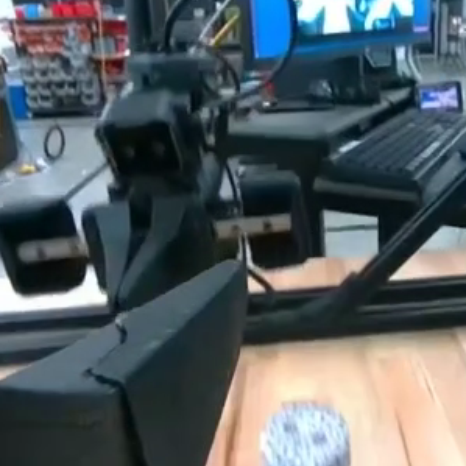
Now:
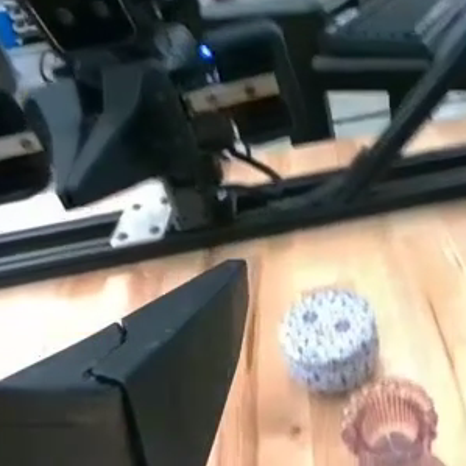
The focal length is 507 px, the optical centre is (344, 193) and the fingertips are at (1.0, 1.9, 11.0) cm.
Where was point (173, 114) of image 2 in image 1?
[204, 239]
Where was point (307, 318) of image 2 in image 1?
[288, 428]
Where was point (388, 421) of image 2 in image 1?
out of view
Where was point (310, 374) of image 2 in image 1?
out of view
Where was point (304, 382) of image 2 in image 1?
out of view
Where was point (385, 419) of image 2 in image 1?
out of view
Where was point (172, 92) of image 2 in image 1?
[205, 221]
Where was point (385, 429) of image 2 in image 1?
out of view
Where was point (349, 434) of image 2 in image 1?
out of view
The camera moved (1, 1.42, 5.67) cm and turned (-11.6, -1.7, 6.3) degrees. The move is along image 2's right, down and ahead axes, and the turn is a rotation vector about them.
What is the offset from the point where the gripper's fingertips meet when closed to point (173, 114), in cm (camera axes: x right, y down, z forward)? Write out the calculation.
In image 1: (204, 239)
Lens distortion: small
With the camera's turn undone = (204, 239) rotated by (11.6, 1.7, -6.3) degrees = (220, 150)
Shift in x = 220 − 173 = 47 px
Pixels from centre = 220 − 344 = -124 px
Depth = (focal length × move right − pixels from centre × move ahead) ÷ shift = (507 × 1 − (-124) × 5.67) ÷ 47 = (507 − (-703.08)) ÷ 47 = 1210.08 ÷ 47 = 25.7 cm
Right of the camera = (x − centre x) × depth ÷ focal length = (173 − 344) × 25.7 ÷ 507 = -8.7 cm
Down from the camera = (y − centre y) × depth ÷ focal length = (114 − 193) × 25.7 ÷ 507 = -4.0 cm
Offset = (right, down, depth) − fingertips = (-8.7, -4.0, 25.7) − (1.0, 1.9, 11.0) = (-9.7, -5.9, 14.7) cm
Would the fingertips close on that exact spot? no
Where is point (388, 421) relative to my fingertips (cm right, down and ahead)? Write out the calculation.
In image 1: out of view, so can't triangulate
Depth ≈ 20.5 cm
Right of the camera = (x − centre x) × depth ÷ focal length = (388 − 344) × 20.5 ÷ 507 = 1.8 cm
Down from the camera = (y − centre y) × depth ÷ focal length = (421 − 193) × 20.5 ÷ 507 = 9.2 cm
Offset = (right, down, depth) − fingertips = (1.8, 9.2, 20.5) − (1.0, 1.9, 11.0) = (0.8, 7.3, 9.5) cm
Would the fingertips close on that exact spot? no
